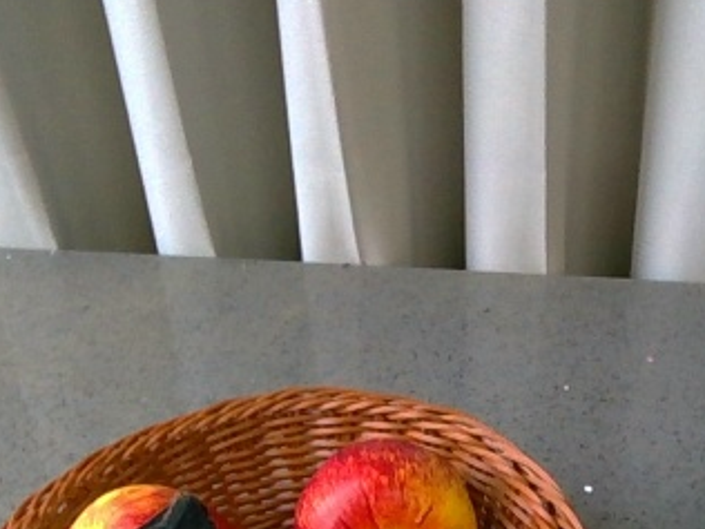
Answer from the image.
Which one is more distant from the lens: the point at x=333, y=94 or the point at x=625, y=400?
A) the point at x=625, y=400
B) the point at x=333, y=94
B) the point at x=333, y=94
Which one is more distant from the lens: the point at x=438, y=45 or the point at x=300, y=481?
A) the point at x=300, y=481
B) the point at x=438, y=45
B) the point at x=438, y=45
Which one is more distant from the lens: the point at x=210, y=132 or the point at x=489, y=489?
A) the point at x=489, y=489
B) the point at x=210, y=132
B) the point at x=210, y=132
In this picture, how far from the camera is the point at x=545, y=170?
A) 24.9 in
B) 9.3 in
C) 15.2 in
A) 24.9 in
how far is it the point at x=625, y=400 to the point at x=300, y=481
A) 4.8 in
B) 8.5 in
B) 8.5 in
